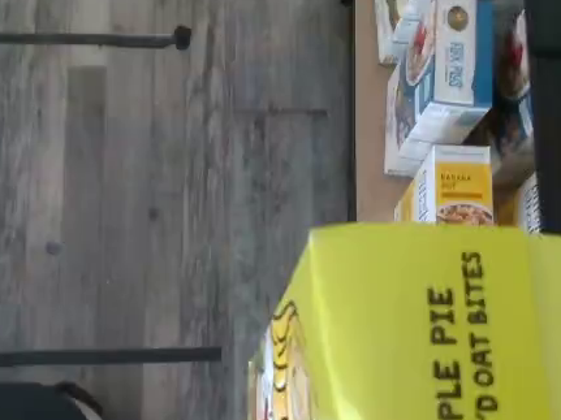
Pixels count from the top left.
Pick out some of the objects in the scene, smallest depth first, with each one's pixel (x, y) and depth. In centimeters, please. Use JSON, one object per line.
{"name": "yellow and white box", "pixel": [453, 185], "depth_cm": 79.7}
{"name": "yellow and white box", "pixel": [522, 211], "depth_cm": 87.8}
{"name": "blue and white box", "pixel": [510, 129], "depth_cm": 89.0}

